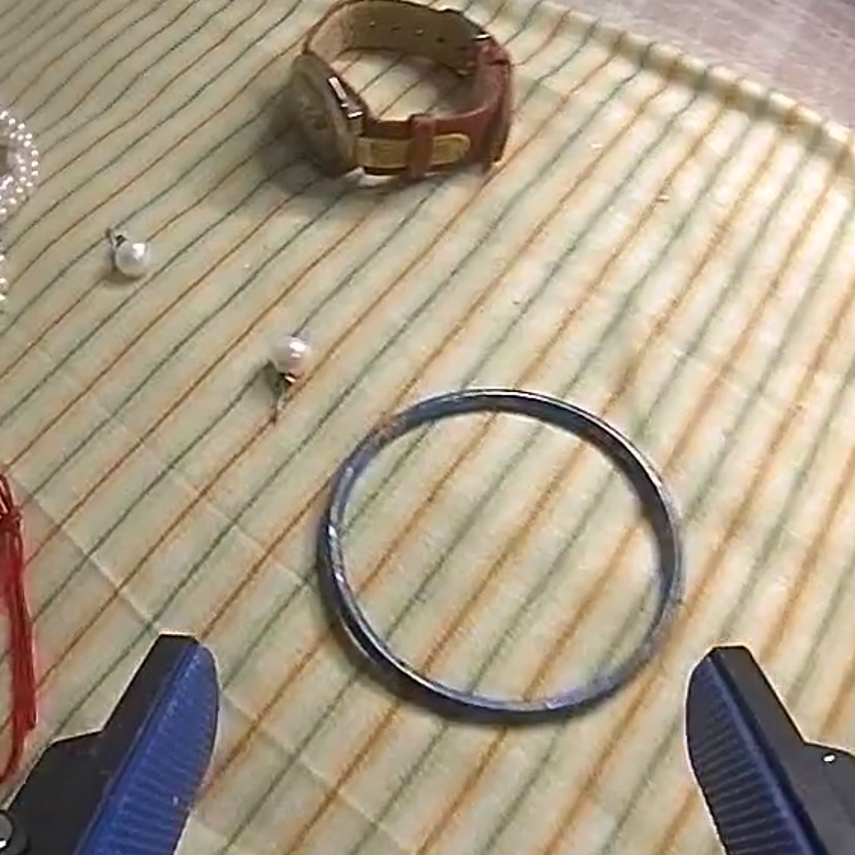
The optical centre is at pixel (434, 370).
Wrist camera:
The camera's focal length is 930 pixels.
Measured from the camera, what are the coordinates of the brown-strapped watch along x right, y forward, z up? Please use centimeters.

(-2.3, 21.8, 6.5)

